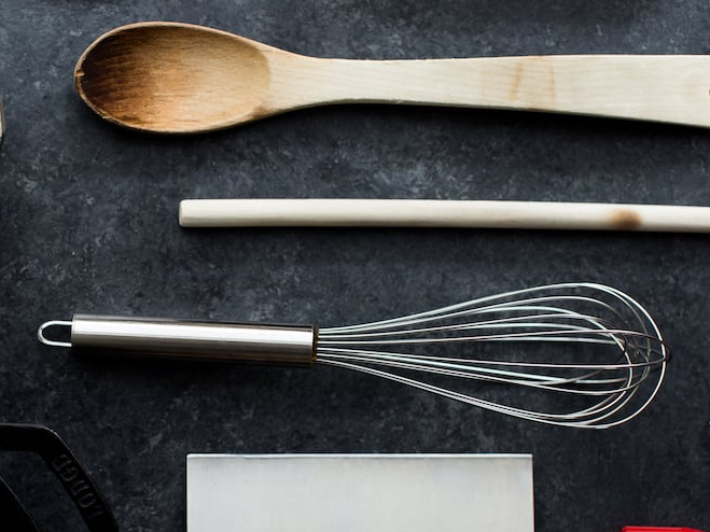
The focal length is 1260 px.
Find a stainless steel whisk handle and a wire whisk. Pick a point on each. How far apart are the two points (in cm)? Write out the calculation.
Stainless steel whisk handle: at (184, 338), depth ≈ 53.5 cm
Wire whisk: at (444, 351), depth ≈ 57.7 cm
Gap in the image plane ≈ 11.9 cm
Depth gap = 57.7 - 53.5 = 4.2 cm
Total distance = √(gap in the image plane² + depth gap²) = √(11.9² + 4.2²) = 12.6 cm
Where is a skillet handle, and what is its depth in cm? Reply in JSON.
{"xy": [70, 481], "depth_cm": 50.4}
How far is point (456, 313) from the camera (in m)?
0.561
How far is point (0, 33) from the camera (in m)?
0.565
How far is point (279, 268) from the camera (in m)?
0.567
